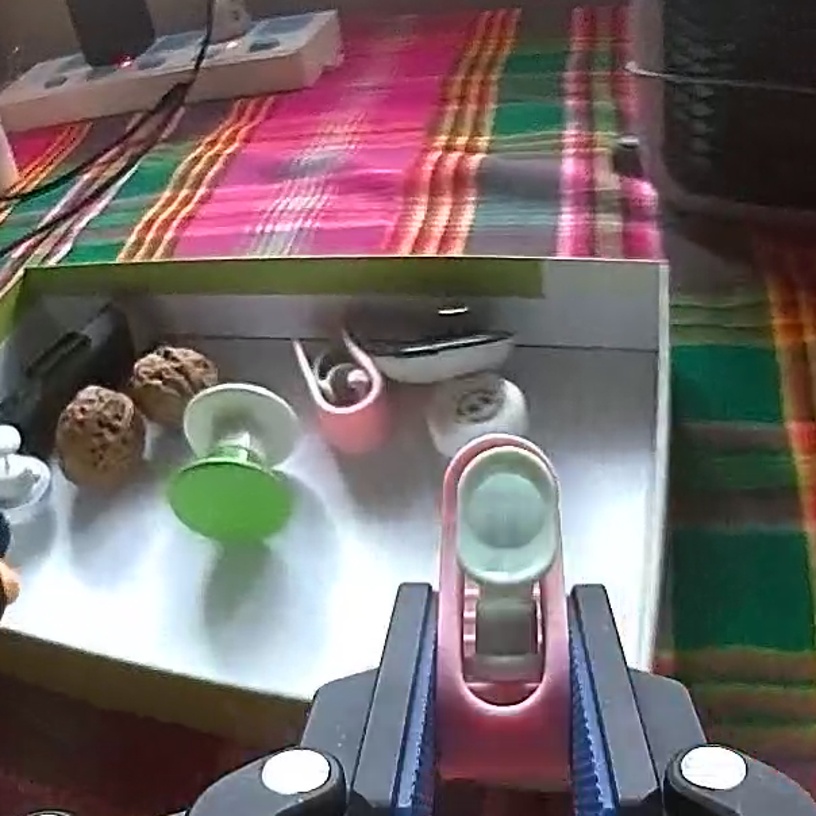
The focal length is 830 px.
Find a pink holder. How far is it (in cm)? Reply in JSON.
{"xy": [515, 742], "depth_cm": 10.2}
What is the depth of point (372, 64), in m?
0.478
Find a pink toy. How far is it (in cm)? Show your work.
Location: (500, 565)
Opposite edges: (438, 613), (565, 613)
Size in pixels = 565 − 438 = 127 px
Physical size ≈ 1.7 cm
Depth = focal length × physical size ÷ size in pixels = 830 × 1.7 ÷ 127 = 11.1 cm
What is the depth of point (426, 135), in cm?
39.4
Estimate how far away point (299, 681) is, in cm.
19.3
